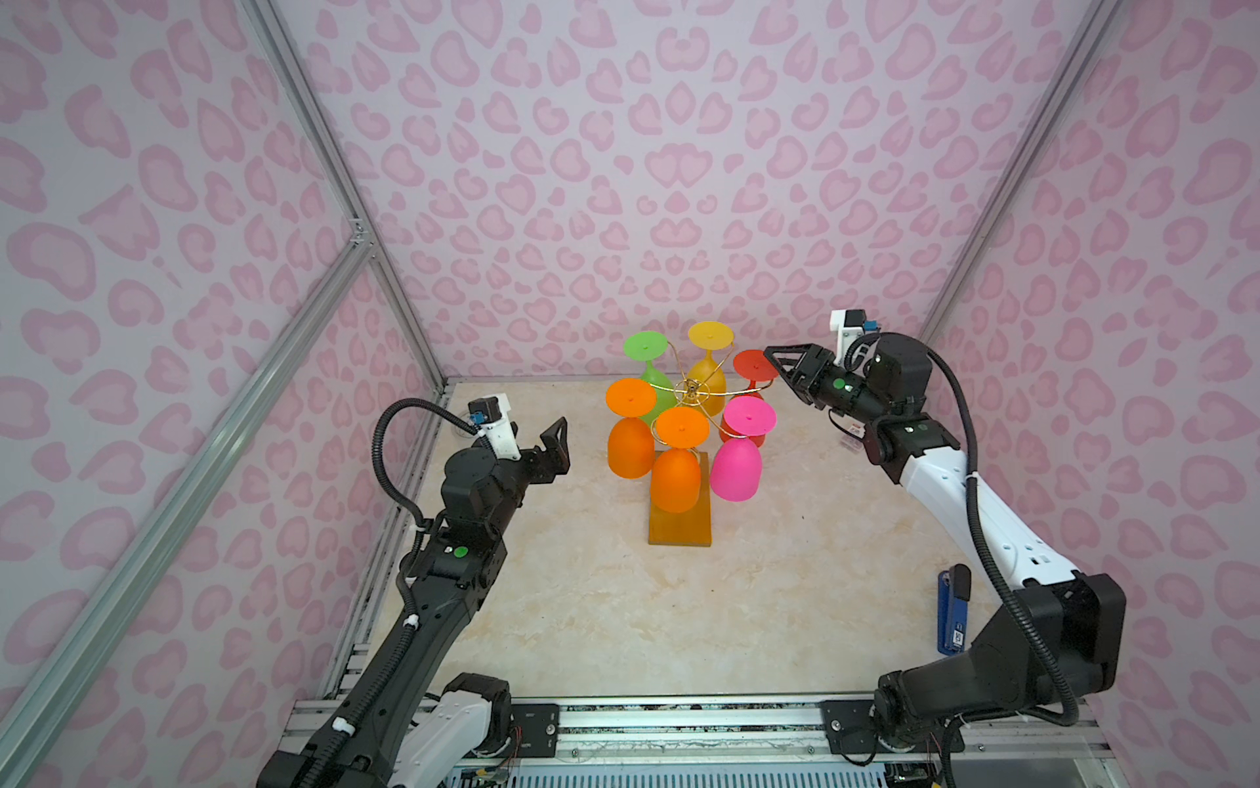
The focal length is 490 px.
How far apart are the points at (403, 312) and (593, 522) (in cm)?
62.0
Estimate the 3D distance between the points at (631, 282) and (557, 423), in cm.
47.5
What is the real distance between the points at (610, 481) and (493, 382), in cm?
43.3
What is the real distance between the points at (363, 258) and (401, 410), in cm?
53.0
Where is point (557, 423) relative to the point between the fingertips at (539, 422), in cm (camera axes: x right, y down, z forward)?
3.6, 0.2, -4.8
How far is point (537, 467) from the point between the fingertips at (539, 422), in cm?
10.7
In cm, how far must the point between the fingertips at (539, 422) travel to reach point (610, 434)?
11.9
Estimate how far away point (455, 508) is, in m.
0.557
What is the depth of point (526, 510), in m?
0.995
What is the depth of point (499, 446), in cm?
65.5
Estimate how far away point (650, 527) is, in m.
0.954
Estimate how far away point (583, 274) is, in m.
1.048
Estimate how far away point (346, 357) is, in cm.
92.3
